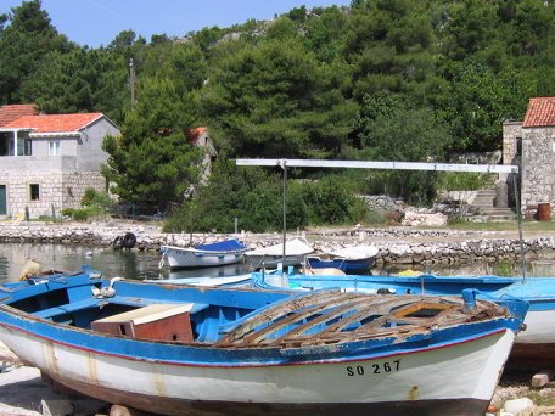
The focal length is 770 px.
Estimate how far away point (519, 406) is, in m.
8.895
